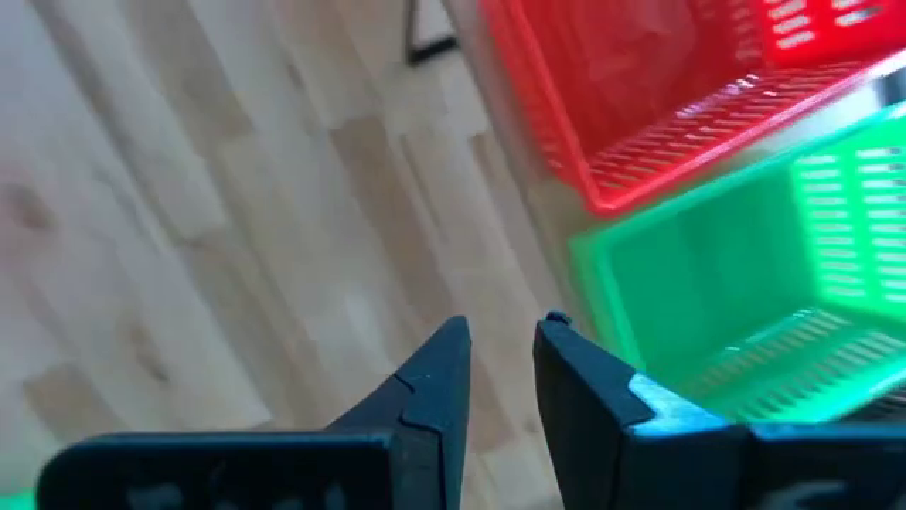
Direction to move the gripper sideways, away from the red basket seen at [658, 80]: left.
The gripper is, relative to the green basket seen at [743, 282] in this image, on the left.
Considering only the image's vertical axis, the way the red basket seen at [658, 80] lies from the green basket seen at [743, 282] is up.
